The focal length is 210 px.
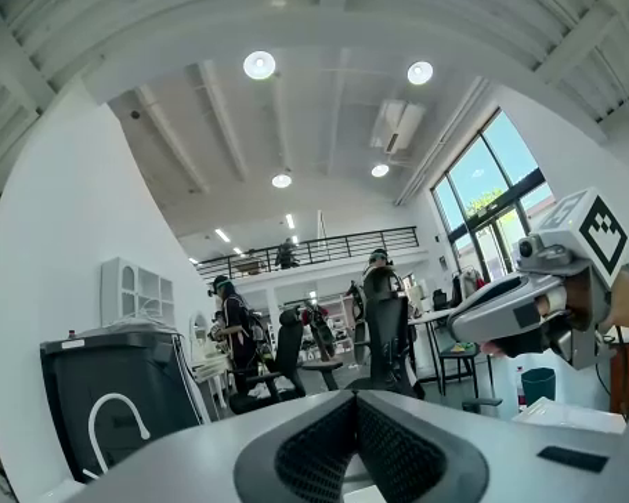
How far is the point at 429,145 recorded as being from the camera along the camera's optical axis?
4.749 metres

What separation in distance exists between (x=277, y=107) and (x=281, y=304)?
5.194 meters

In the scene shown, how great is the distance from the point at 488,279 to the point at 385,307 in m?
4.881

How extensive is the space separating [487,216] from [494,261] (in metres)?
1.119

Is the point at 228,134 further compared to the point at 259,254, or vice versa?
the point at 259,254

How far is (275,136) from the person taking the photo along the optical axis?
5.609m

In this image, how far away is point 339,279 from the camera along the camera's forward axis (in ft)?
20.261

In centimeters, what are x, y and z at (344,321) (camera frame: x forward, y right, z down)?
(553.2, 81.4, 194.4)

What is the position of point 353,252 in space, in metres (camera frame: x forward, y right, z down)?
(6.465, 1.199, 0.006)

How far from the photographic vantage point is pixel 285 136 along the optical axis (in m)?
5.373

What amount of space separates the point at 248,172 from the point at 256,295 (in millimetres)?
3793

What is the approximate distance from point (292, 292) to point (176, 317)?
383.5 centimetres

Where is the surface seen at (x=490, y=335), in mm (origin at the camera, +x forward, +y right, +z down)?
(130, 150, 69)

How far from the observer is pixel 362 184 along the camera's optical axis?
6759 millimetres

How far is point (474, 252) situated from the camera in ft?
14.344

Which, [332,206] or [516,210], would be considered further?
[332,206]

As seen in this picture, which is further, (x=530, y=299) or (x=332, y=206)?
(x=332, y=206)

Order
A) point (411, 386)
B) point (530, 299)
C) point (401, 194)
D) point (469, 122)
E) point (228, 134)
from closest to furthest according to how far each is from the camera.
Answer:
point (530, 299)
point (411, 386)
point (469, 122)
point (228, 134)
point (401, 194)

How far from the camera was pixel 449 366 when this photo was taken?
70.58 inches

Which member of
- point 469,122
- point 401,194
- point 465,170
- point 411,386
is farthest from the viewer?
point 401,194

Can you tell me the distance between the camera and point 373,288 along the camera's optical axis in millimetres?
956

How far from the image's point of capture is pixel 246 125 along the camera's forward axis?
517.1cm

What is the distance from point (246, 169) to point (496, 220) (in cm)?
701.3
